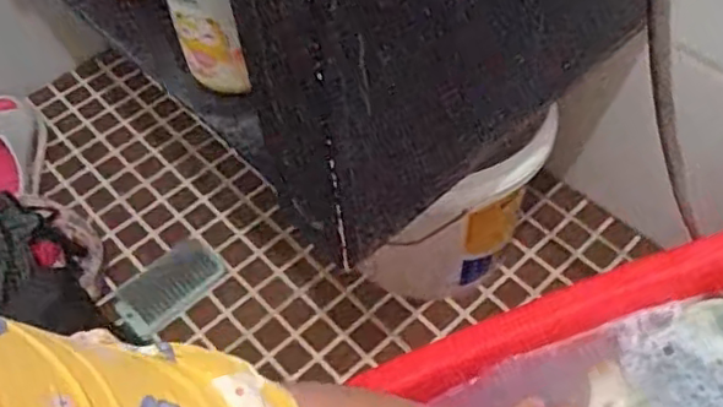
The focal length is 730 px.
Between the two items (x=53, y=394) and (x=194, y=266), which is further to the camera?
(x=194, y=266)

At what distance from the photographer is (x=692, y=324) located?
69.4 cm

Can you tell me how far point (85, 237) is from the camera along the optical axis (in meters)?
0.964

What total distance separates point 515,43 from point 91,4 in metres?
0.500

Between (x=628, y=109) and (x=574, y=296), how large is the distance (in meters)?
0.343

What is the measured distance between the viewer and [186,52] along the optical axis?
0.640m

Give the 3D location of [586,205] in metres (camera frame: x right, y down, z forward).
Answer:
(0.310, 0.003, 1.010)

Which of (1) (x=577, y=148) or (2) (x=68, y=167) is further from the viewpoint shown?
(2) (x=68, y=167)

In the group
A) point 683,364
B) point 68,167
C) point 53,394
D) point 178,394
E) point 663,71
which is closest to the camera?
point 53,394

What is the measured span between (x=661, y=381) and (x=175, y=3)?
539 millimetres

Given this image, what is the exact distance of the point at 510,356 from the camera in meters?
0.674

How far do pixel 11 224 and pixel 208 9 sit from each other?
41.3 centimetres

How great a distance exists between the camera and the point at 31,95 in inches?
47.32

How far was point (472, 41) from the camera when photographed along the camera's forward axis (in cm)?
54.8

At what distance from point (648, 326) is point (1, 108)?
99.0 cm

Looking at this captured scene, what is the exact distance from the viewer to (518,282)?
37.84 inches

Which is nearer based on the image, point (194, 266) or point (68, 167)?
point (194, 266)

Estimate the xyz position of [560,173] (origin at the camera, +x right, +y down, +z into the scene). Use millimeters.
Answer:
(273, -41, 1003)

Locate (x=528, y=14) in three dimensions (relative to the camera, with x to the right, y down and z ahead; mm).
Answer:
(125, -141, 546)

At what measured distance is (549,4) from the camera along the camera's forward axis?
544 millimetres

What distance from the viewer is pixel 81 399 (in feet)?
0.890

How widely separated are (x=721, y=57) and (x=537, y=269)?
0.384 metres

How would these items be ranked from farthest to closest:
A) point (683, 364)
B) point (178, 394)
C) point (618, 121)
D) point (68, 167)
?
point (68, 167)
point (618, 121)
point (683, 364)
point (178, 394)
